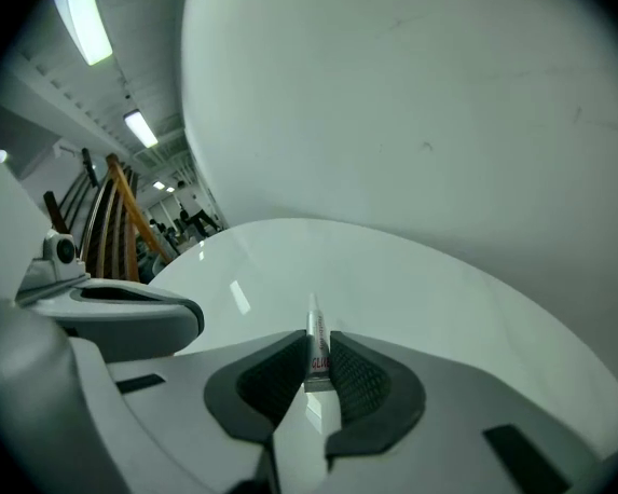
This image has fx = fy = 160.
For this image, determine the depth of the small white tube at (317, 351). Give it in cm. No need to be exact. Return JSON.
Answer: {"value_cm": 10}
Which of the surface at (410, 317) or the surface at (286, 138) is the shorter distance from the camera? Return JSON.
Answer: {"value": "surface at (410, 317)"}
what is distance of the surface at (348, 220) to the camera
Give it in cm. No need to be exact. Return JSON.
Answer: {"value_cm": 33}
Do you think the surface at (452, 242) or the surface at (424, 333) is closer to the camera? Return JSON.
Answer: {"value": "surface at (424, 333)"}
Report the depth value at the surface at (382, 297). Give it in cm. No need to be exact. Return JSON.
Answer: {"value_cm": 16}
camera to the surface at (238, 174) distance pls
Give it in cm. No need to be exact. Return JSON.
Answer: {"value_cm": 80}
